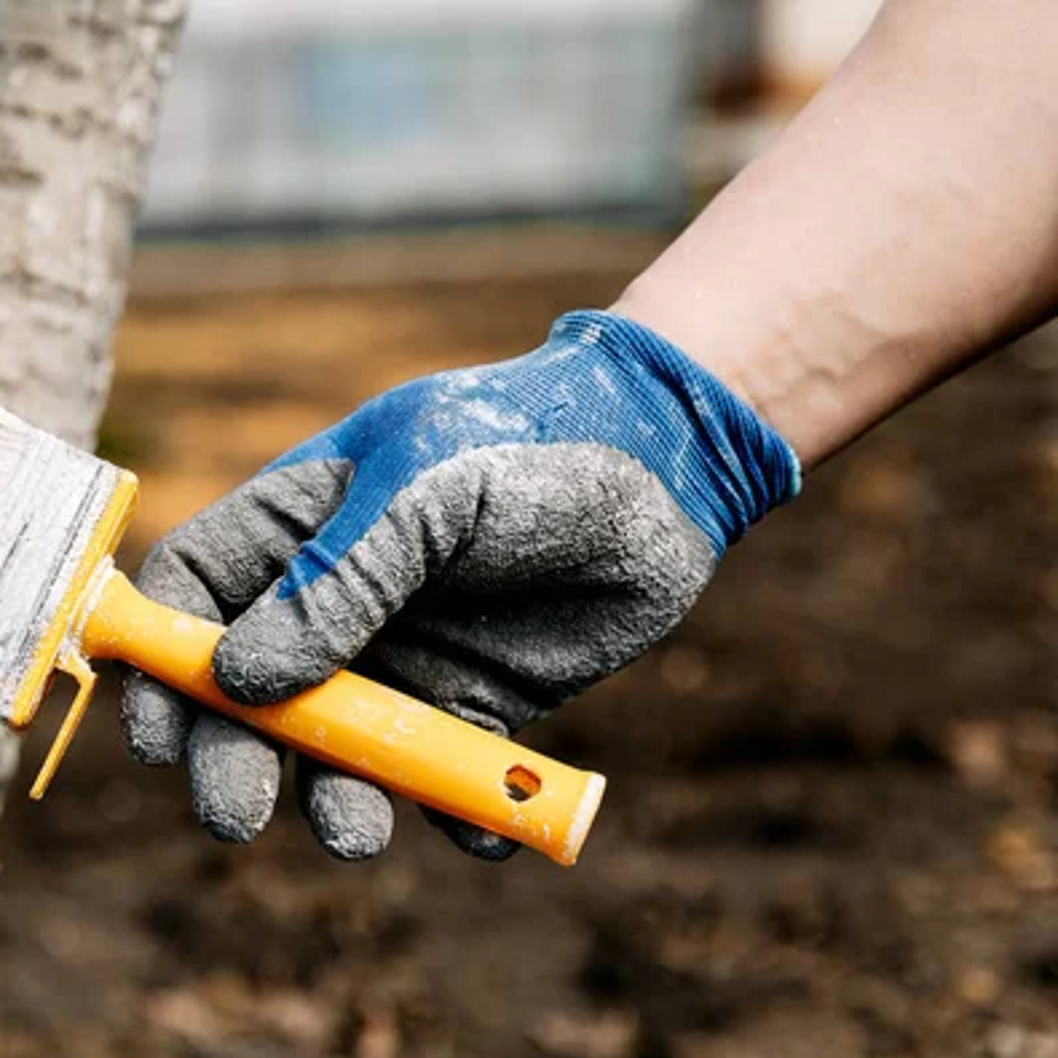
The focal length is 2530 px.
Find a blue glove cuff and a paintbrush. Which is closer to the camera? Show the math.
Blue glove cuff: pixel (678, 427), depth ≈ 69.4 cm
Paintbrush: pixel (49, 593), depth ≈ 62.3 cm
Compare the depths: 62.3 < 69.4
Closer to the camera: paintbrush
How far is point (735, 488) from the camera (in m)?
0.709
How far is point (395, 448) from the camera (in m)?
0.673
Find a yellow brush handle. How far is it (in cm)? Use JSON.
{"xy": [365, 732], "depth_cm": 65.2}
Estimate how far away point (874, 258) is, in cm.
70.8
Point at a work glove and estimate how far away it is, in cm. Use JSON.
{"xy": [459, 561], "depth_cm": 68.0}
